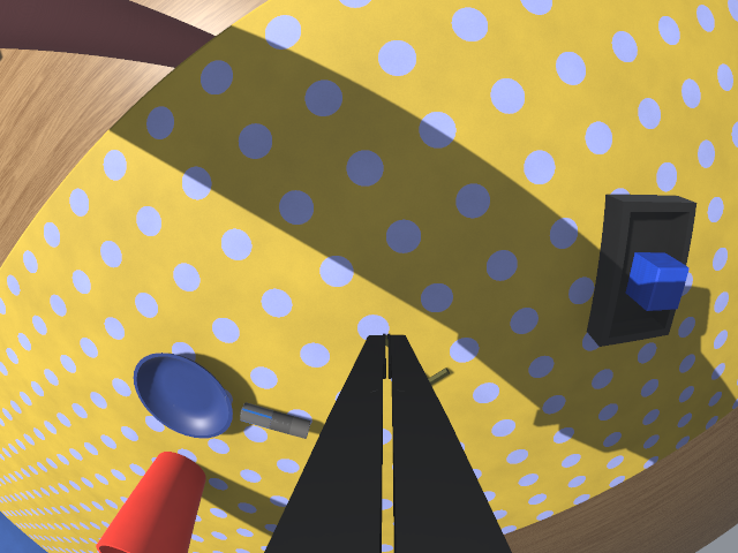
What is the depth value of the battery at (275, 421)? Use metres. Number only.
0.253
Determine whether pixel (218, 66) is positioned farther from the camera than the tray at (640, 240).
no
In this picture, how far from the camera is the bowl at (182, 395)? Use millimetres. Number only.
259
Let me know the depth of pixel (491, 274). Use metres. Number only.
0.218
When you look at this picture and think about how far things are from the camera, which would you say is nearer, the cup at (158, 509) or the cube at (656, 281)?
cube
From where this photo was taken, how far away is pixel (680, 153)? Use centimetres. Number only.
18.2
